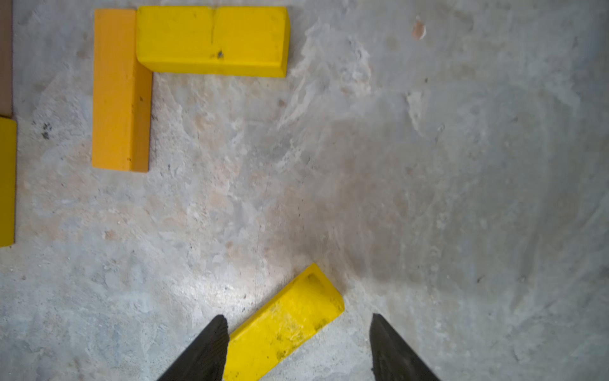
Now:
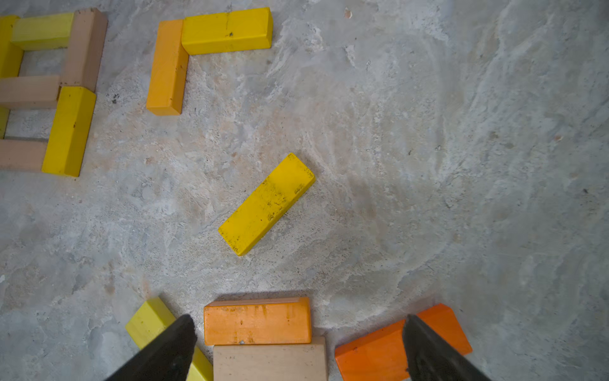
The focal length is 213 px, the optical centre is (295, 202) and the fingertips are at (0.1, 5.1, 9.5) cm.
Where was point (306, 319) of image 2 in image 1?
out of view
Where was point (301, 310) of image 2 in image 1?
out of view
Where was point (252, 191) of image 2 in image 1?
[255, 311]
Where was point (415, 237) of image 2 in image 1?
out of view
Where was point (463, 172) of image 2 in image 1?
[548, 318]
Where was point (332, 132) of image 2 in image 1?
[372, 233]
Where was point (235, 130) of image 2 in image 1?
[230, 209]
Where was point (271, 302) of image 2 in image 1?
out of view
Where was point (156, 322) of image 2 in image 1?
out of view
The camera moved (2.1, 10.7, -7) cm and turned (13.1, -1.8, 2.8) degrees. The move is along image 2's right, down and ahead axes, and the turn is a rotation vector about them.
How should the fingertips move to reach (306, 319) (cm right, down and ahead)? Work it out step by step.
Match in image 1: out of view, so can't triangulate
Depth by eye ≈ 16.7 cm
Right of the camera ≈ 0.9 cm
Down from the camera ≈ 8.5 cm
Offset = (right, down, depth) - fingertips = (0.9, 8.5, 16.7) - (0.1, 5.1, 9.5) = (0.8, 3.4, 7.2) cm
Between the fingers? no
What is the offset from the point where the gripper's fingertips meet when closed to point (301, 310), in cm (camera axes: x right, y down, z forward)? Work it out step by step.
Match in image 1: out of view, so can't triangulate
Depth by eye ≈ 16.8 cm
Right of the camera ≈ 0.5 cm
Down from the camera ≈ 8.0 cm
Offset = (right, down, depth) - fingertips = (0.5, 8.0, 16.8) - (0.1, 5.1, 9.5) = (0.4, 2.9, 7.3) cm
Between the fingers? no
